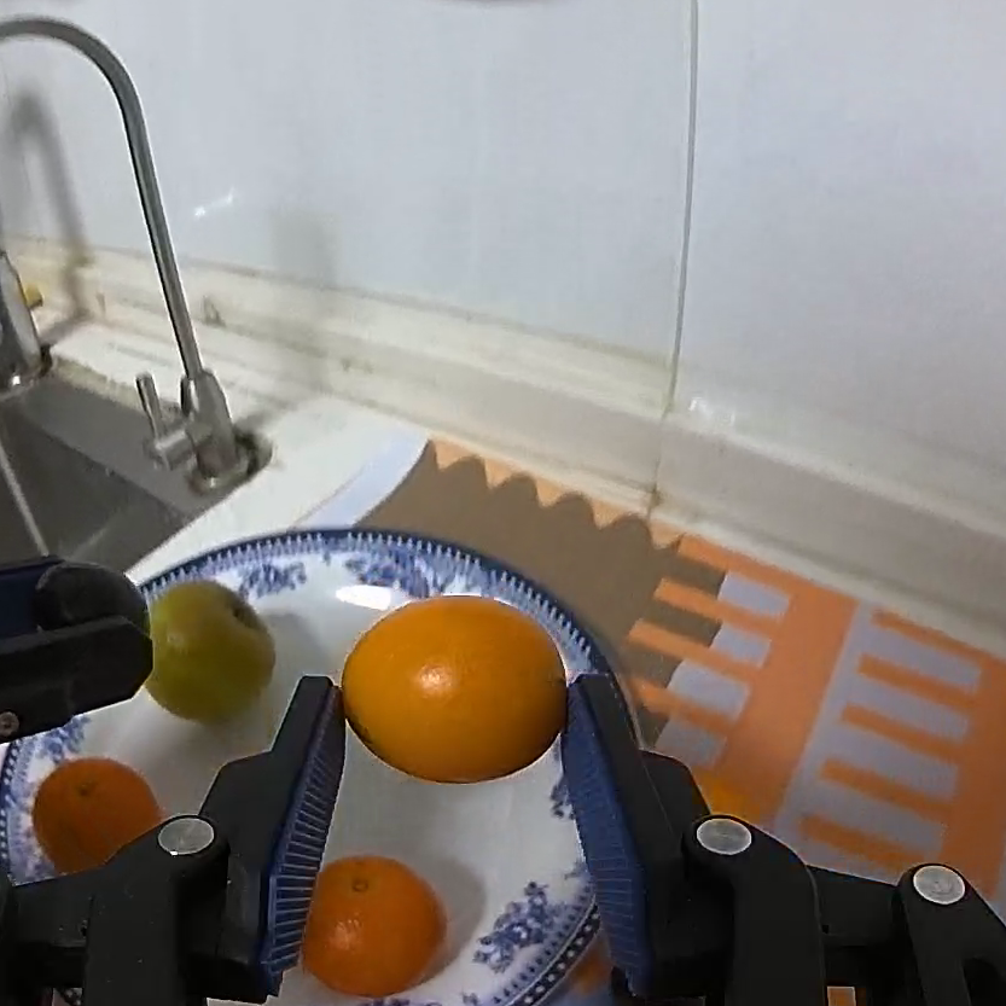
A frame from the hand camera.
Q: Answer right or left: where is the large orange seen at (x=454, y=686) relative to the green fruit seen at (x=209, y=650) in the photo?
Options: right | left
A: right
Q: From where the camera sits, is the green fruit seen at (x=209, y=650) farther or closer than the large orange seen at (x=454, y=686)?
Options: farther | closer
A: farther
Q: Quick check: is the large orange seen at (x=454, y=686) less than 0.82 inches wide?
Options: No | Yes
A: No
